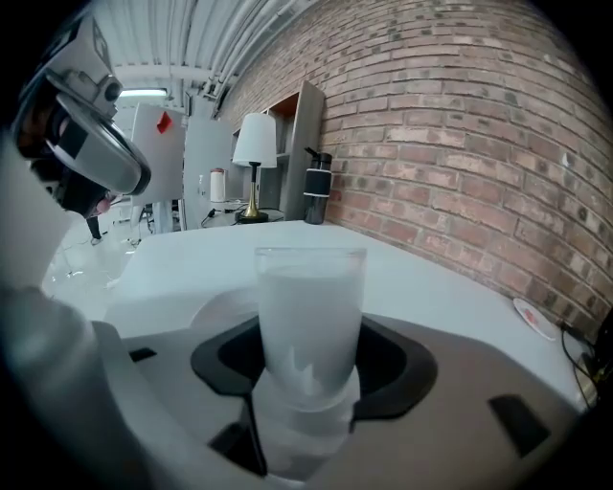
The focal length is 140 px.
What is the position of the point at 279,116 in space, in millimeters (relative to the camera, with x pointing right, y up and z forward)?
(-158, 662, 607)

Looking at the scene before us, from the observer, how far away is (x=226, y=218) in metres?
0.52

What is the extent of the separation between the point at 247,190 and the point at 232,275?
1.14m

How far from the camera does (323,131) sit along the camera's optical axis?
21.07 inches

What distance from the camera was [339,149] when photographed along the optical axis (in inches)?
19.66

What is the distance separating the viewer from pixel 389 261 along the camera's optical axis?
31.7cm

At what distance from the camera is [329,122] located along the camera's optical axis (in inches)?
19.85

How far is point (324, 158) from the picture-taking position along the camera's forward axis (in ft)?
1.44

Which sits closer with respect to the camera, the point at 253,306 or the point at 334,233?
the point at 253,306

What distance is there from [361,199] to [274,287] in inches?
19.44

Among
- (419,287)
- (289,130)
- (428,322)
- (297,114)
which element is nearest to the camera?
(428,322)

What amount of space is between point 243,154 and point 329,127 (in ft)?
1.21

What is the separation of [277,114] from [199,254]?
0.78 m

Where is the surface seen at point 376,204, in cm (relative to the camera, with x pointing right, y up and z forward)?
(21.8, 12.7, 44.0)

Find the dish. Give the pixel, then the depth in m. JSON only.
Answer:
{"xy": [212, 308], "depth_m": 0.136}

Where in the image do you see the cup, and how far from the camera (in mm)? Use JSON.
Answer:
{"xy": [309, 306], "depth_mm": 53}

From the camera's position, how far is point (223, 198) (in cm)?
87.2

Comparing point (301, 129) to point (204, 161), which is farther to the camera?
point (204, 161)

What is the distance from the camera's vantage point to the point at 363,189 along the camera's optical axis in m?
0.46
